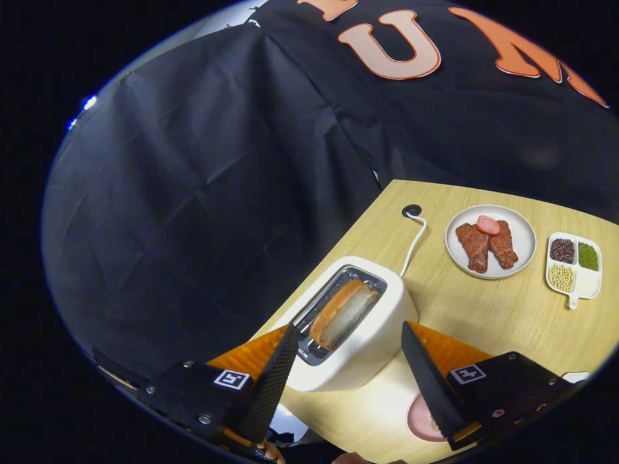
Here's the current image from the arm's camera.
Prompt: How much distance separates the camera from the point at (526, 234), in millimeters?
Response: 263 mm.

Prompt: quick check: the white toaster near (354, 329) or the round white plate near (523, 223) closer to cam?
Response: The white toaster.

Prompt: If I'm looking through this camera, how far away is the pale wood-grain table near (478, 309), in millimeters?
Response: 254 mm.

